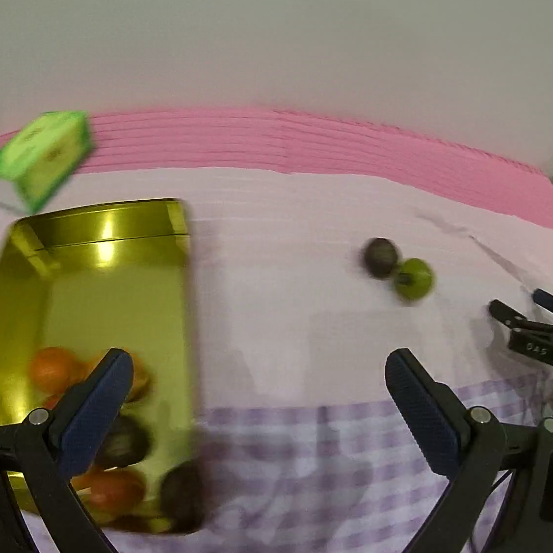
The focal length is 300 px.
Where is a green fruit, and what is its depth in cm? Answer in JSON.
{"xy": [412, 277], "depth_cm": 23.7}
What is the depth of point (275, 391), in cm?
20.6
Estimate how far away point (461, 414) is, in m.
0.062
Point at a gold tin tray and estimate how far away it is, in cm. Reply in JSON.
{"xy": [85, 245], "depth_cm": 25.3}
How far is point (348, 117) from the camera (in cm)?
41.3
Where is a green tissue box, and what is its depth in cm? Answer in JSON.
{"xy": [39, 159], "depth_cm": 25.1}
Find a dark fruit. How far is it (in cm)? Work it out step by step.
Location: (381, 257)
Opposite edges: (364, 245), (396, 270)
Span in pixels = sqrt((396 - 364)^2 + (270 - 245)^2) = 41 px
Actual span: about 3.6 cm
Distance = focal length * actual span / span in pixels = 300 * 3.6 / 41 = 26.3 cm
